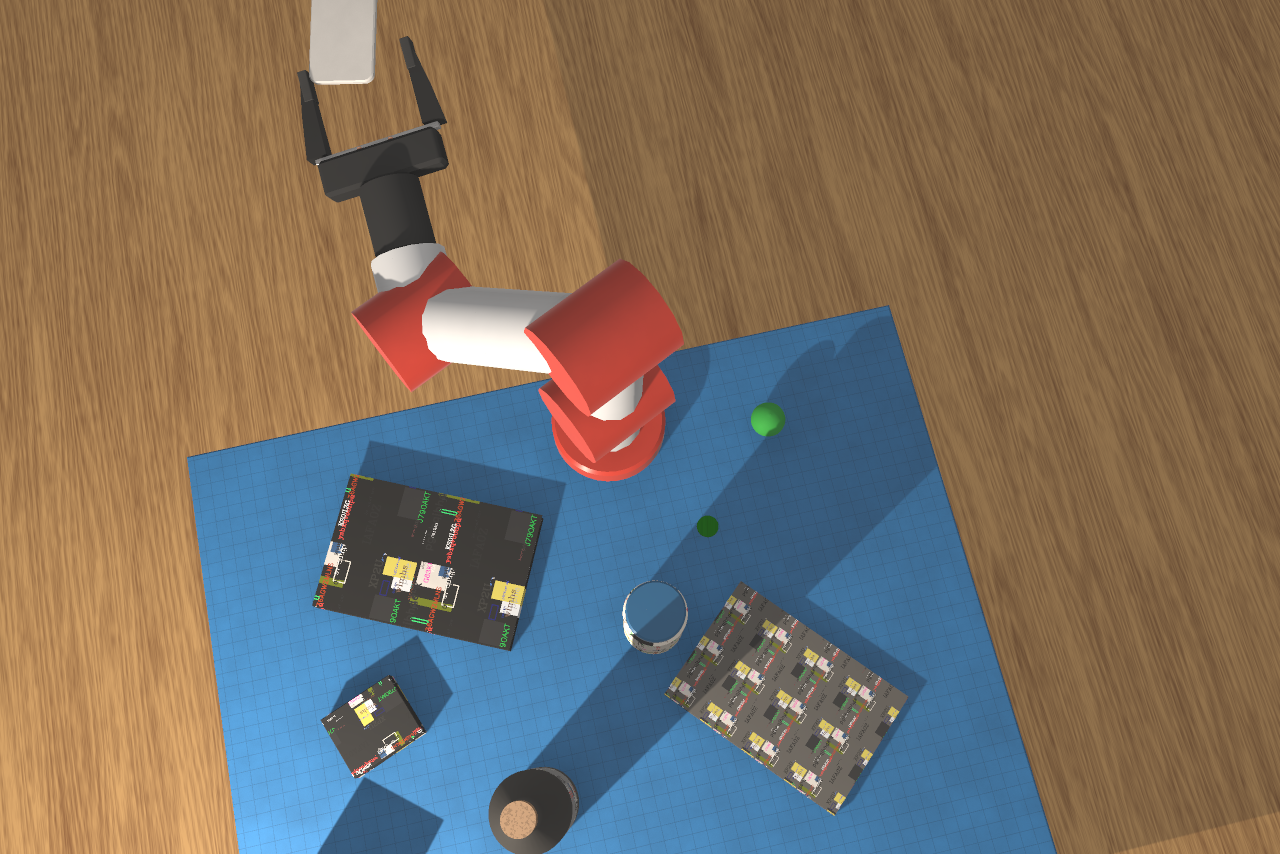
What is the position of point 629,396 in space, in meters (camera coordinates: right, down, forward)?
(-0.010, -0.030, 1.144)

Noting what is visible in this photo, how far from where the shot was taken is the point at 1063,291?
237.2 cm

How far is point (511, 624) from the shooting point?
1.286 meters

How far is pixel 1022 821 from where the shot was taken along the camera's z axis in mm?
1254

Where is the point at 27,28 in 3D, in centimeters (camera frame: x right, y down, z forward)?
(-132.1, -85.9, 251.4)

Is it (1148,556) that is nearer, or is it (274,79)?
(1148,556)

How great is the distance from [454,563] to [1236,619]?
1.618m

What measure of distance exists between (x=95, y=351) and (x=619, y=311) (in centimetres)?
168.2

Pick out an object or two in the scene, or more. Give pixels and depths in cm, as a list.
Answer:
- bottle (533, 810): 96.7 cm
- ball (768, 419): 133.1 cm

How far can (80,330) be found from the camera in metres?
2.332

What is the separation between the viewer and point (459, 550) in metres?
1.307

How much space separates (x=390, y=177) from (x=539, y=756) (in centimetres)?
63.2

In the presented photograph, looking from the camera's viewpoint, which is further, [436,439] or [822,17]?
[822,17]

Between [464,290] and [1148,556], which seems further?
[1148,556]

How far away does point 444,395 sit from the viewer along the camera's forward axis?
7.555ft

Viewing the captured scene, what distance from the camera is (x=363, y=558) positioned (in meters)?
1.304

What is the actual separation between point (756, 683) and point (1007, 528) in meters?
1.125

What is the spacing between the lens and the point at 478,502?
1322mm
